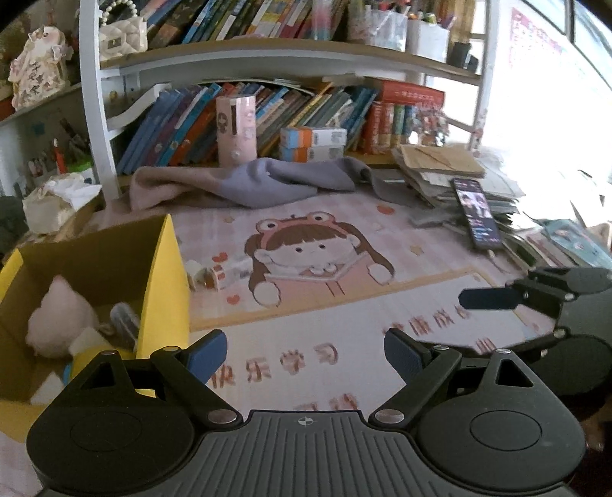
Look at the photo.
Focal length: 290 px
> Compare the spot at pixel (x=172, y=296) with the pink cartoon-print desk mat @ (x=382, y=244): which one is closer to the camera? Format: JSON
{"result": "spot at pixel (x=172, y=296)"}
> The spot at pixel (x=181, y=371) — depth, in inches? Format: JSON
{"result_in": 3.1}
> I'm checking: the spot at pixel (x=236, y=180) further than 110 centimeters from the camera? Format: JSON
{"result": false}
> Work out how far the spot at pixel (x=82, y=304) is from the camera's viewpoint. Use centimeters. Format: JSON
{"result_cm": 24.5}
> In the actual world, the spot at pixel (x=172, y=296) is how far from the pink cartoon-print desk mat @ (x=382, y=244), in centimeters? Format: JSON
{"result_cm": 33.2}
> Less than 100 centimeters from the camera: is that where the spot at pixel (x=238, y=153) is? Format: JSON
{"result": true}
